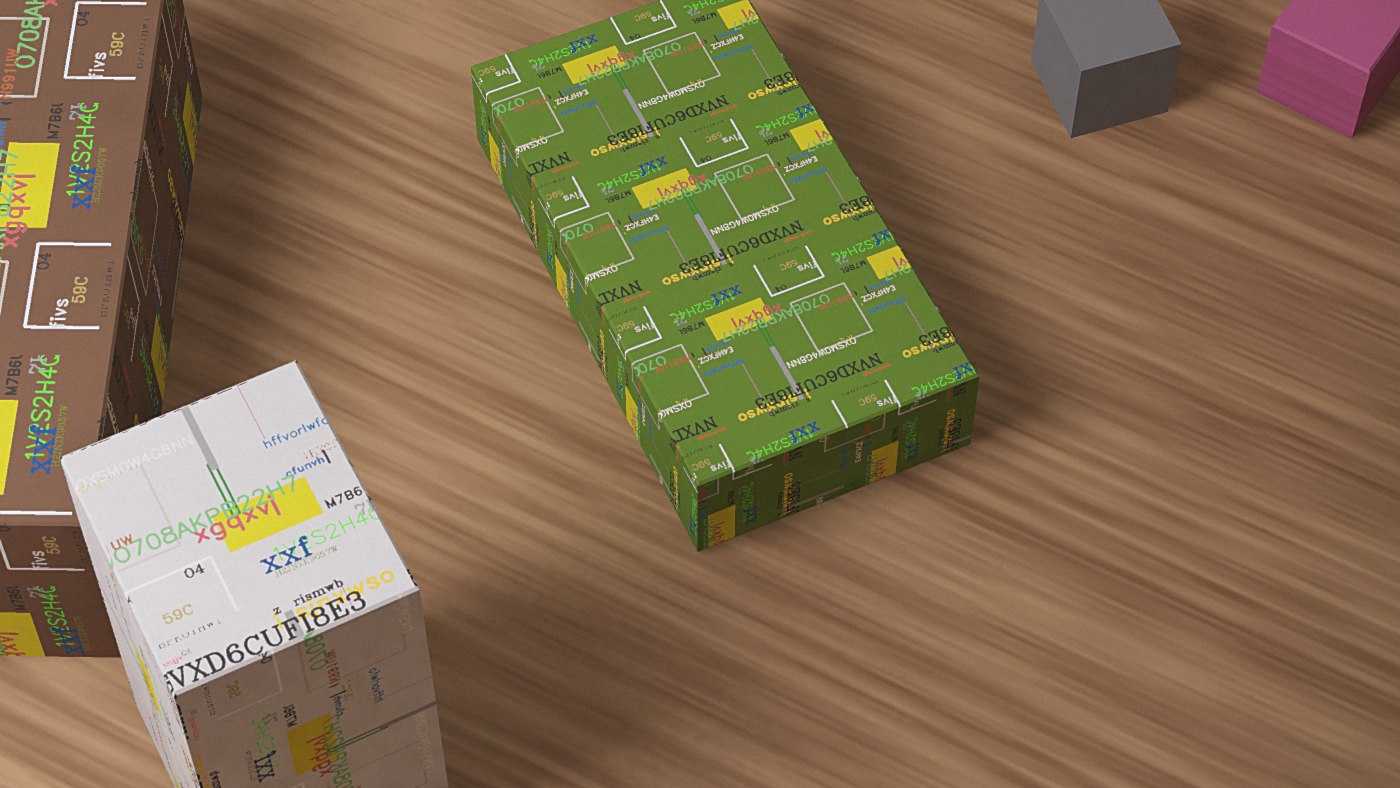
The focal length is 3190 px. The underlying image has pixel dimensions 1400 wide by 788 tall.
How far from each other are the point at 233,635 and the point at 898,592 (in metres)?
0.23

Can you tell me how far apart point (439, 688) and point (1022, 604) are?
170mm

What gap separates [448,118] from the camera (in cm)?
102.1

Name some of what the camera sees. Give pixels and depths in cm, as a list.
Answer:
- box [722,263]: 94.3 cm

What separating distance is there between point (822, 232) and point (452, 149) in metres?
0.14

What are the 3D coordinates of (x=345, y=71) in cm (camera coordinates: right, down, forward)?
(-11.5, -10.4, 103.2)

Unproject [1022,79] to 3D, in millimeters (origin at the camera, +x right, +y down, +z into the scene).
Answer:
(104, -102, 1030)

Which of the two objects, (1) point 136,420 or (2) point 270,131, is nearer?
(1) point 136,420

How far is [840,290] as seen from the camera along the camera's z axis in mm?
937

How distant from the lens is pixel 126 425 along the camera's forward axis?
0.90m

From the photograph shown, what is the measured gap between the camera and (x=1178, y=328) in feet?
3.20

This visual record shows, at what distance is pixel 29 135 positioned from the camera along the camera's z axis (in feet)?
3.03

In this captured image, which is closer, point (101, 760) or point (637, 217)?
point (101, 760)

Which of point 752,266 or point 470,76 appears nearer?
point 752,266

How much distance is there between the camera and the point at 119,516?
783 mm

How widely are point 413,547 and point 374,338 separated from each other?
76mm

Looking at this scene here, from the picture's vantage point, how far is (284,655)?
766 mm

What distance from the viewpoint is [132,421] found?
2.990 feet
